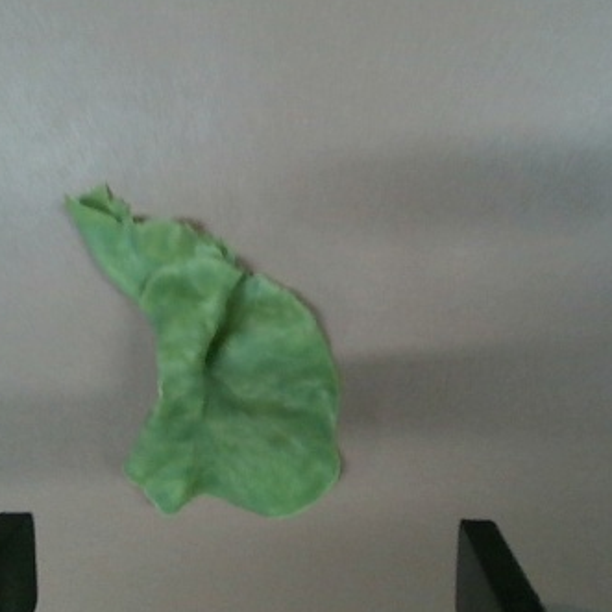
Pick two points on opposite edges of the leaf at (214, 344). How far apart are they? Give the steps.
Actual size: about 11.6 cm
Edges: (186, 221), (252, 510)
Apparent size = sqrt((252 - 186)^2 + (510 - 221)^2) = 296 px
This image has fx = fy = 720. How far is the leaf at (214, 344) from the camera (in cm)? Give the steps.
Distance from the camera = focal length * actual size / apparent size = 720 * 11.6 / 296 = 28.2 cm
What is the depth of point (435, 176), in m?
0.277
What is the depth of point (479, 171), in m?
0.276
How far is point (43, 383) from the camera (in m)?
0.289
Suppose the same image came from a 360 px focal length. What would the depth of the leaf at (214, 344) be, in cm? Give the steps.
Distance from the camera = focal length * actual size / apparent size = 360 * 11.6 / 296 = 14.1 cm
